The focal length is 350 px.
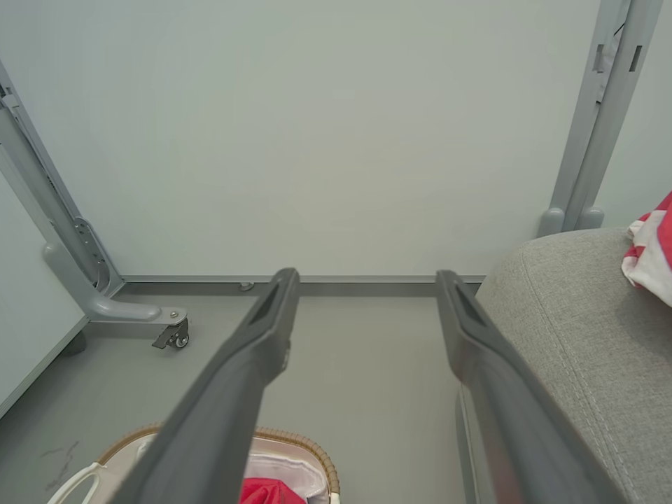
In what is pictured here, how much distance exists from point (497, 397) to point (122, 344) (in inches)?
34.96

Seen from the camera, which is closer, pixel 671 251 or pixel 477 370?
pixel 477 370

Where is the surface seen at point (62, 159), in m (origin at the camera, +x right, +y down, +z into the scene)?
(-0.539, -0.182, 0.687)

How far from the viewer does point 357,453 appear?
521 millimetres

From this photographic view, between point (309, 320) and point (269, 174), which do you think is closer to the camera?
point (269, 174)

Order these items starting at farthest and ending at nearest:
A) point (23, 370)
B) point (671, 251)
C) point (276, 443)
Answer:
1. point (23, 370)
2. point (276, 443)
3. point (671, 251)

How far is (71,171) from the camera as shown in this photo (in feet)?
2.292

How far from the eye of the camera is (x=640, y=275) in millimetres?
221

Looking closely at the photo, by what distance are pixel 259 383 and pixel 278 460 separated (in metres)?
0.413

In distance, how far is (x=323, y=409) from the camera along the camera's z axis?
589 mm

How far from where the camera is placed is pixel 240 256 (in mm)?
769

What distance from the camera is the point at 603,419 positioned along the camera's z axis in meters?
0.207

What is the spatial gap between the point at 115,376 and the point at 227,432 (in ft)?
2.604

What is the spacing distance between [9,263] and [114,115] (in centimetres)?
30.7

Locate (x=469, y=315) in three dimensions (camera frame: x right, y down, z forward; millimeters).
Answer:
(35, 17, 89)

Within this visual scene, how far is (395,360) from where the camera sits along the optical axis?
651 millimetres

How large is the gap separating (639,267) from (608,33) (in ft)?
1.429

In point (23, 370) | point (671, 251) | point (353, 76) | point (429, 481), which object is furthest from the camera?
point (23, 370)

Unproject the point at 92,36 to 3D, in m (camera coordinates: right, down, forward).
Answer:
(-0.389, -0.345, 0.548)

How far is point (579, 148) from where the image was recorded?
0.546 meters

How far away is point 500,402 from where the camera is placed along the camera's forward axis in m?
0.065

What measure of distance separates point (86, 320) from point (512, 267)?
31.98 inches

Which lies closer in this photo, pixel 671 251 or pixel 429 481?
pixel 671 251
